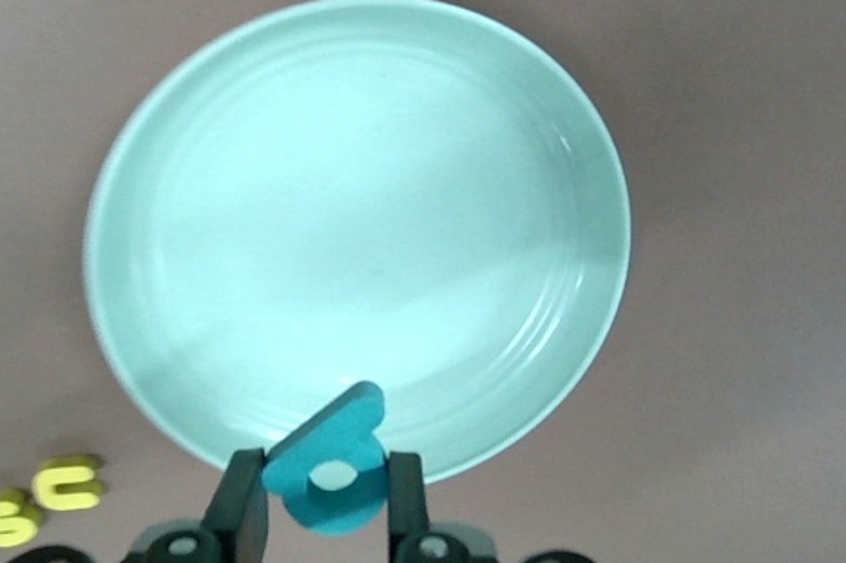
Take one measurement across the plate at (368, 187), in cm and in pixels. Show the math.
Physical size ≈ 19.5 cm
Edge pixels: (88, 218), (627, 250)
Apparent size = sqrt((627 - 88)^2 + (250 - 218)^2) = 540 px
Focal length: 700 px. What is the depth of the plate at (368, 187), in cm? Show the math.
Depth = focal length * physical size / apparent size = 700 * 19.5 / 540 = 25.3 cm
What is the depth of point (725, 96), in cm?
27.7
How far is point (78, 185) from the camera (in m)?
0.26
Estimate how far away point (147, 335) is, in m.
0.26
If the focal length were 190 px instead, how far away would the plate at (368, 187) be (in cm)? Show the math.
Depth = focal length * physical size / apparent size = 190 * 19.5 / 540 = 6.9 cm
